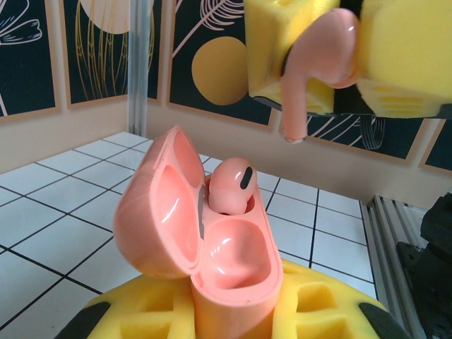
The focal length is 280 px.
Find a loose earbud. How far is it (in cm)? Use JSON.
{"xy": [315, 67], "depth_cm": 6.6}
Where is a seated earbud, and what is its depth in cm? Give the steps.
Position in the image: (229, 186)
Opposite edges: (210, 181), (256, 190)
Size in pixels = sqrt((256 - 210)**2 + (190 - 181)**2) = 47 px
Real size ~ 1.7 cm
Distance from the camera = focal length * real size / size in pixels = 280 * 1.7 / 47 = 10.1 cm
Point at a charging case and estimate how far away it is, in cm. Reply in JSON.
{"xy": [212, 240], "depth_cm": 8.5}
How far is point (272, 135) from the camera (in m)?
0.772
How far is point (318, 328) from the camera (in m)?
0.065
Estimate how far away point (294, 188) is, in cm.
69.4
